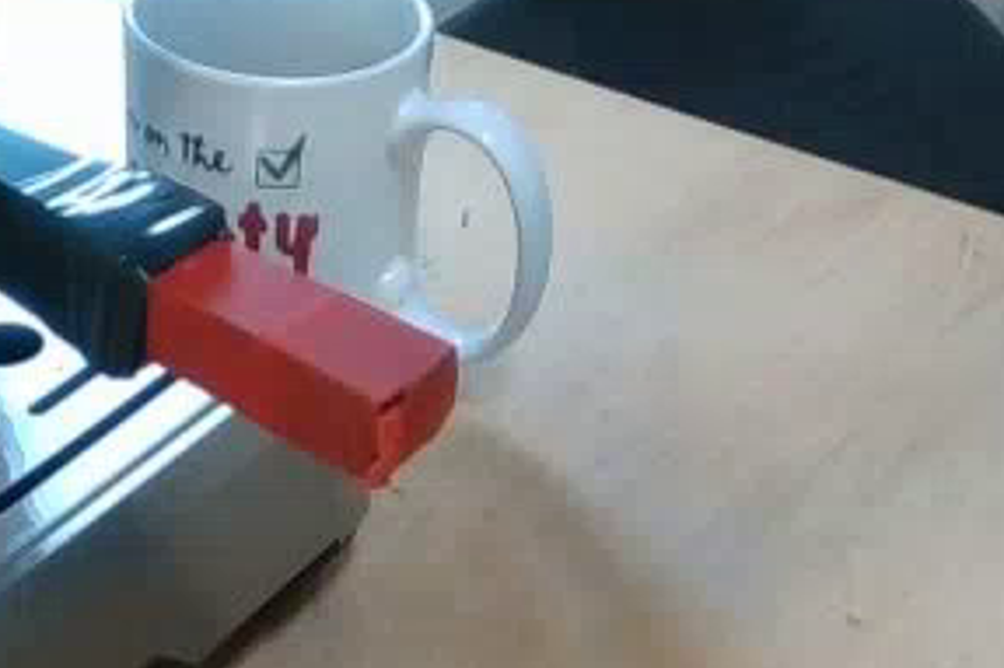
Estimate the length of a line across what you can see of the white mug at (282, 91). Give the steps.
Physical span ≈ 12.5 cm
Edges: (127, 9), (551, 232)
Span in pixels = √((551 − 127)² + (232 − 9)²) = 479 px
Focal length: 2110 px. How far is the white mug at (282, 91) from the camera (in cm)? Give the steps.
Depth = focal length × physical span ÷ span in pixels = 2110 × 12.5 ÷ 479 = 55.1 cm
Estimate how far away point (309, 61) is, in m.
0.59
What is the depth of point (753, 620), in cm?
51.0
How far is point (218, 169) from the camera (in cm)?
53.7
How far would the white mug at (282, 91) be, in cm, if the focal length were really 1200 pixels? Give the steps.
Depth = focal length × physical span ÷ span in pixels = 1200 × 12.5 ÷ 479 = 31.3 cm
